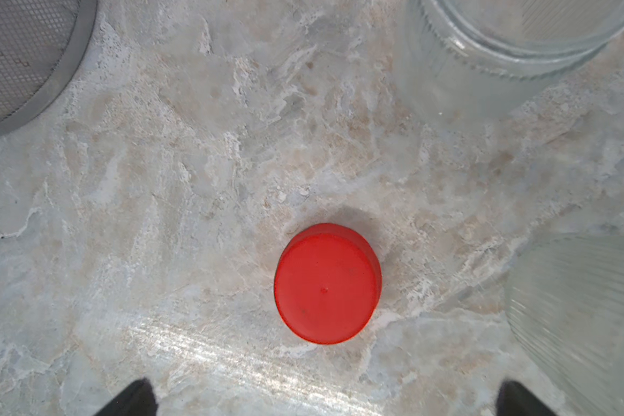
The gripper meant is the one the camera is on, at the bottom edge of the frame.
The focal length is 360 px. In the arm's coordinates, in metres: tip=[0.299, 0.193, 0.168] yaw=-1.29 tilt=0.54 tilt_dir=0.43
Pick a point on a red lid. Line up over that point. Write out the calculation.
Red lid: at (328, 284)
Where the gripper would land: (350, 299)
Gap right in the image: about -0.014 m
Gap up in the image: about 0.009 m
Image right, in the arm's axes = (cos(yaw), sin(yaw)) = (cos(-1.29), sin(-1.29)) = (0.277, -0.961)
Image up, in the arm's axes = (-sin(yaw), cos(yaw)) = (0.961, 0.277)
Move = gap right * image right + gap up * image up = -0.014 * (0.277, -0.961) + 0.009 * (0.961, 0.277) = (0.005, 0.016) m
Goal = tip + move = (0.299, 0.193) + (0.005, 0.016) = (0.304, 0.209) m
Length of the move = sqrt(0.005^2 + 0.016^2) = 0.017 m
Lined up already (within 0.02 m)? 0.017 < 0.02, so yes
